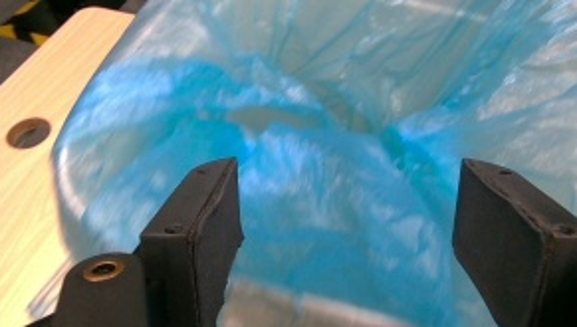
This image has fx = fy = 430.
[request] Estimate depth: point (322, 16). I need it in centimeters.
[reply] around 22.4 cm
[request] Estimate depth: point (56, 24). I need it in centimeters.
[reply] around 164.1 cm
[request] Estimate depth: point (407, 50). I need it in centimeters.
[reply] around 22.2 cm
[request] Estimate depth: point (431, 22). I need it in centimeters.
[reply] around 21.2 cm
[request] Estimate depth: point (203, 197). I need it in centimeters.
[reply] around 8.6 cm
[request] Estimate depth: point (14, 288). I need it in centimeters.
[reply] around 41.2 cm
